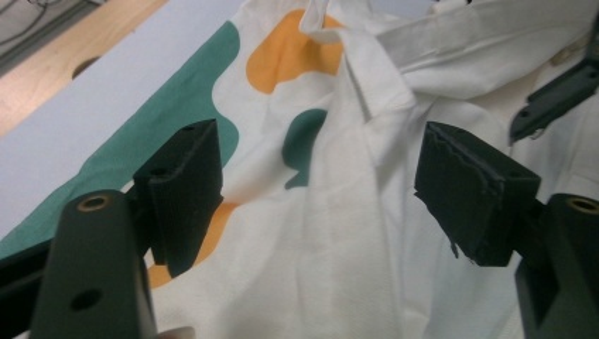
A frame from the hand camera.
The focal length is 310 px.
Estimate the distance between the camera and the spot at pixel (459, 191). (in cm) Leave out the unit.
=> 9
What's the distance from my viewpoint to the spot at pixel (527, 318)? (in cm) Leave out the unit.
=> 7
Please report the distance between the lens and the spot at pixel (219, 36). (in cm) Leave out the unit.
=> 25
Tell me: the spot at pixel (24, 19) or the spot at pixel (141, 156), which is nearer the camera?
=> spot at pixel (141, 156)
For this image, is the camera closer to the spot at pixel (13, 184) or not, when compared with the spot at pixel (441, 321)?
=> No
